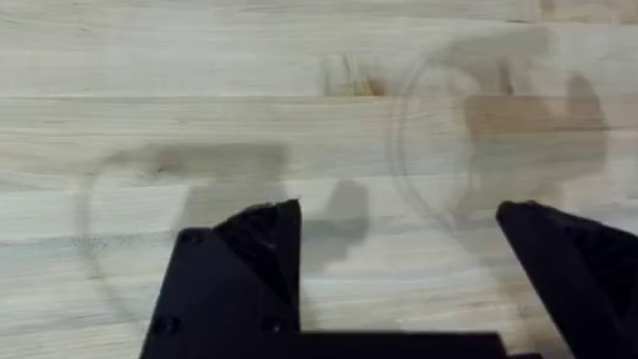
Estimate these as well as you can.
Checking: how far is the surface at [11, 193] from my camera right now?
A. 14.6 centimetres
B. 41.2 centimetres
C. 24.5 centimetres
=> B
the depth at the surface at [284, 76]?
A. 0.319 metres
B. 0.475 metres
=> B
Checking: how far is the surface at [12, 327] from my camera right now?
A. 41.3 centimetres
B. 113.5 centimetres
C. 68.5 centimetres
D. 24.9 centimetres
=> A
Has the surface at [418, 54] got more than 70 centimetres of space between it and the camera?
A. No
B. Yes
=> A
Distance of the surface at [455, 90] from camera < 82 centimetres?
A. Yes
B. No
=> A
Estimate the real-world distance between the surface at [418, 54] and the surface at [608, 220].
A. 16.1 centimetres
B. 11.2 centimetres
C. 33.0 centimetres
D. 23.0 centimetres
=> C
